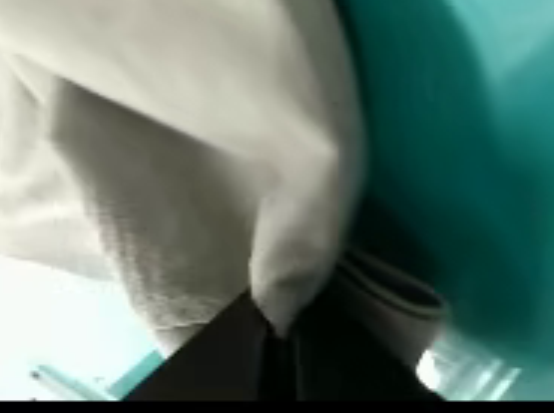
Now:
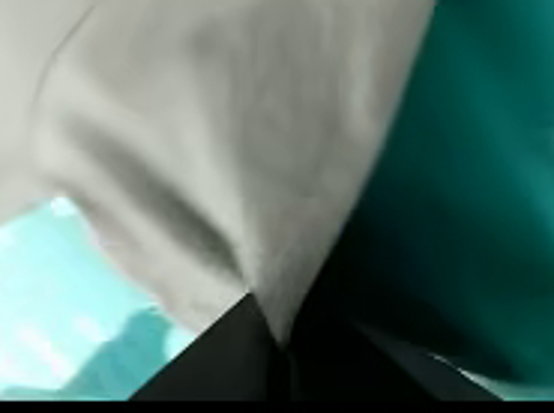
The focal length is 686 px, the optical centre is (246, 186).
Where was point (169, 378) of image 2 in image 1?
on the gripper
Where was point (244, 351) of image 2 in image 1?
on the gripper
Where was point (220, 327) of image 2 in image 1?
on the gripper
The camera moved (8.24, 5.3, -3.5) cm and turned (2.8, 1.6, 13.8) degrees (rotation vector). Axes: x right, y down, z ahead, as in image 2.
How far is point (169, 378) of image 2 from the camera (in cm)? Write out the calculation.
In image 1: it moves with the camera, so can't triangulate
Depth: about 13.2 cm
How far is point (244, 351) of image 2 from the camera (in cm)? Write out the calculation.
In image 1: it moves with the camera, so can't triangulate
Depth: about 14.5 cm
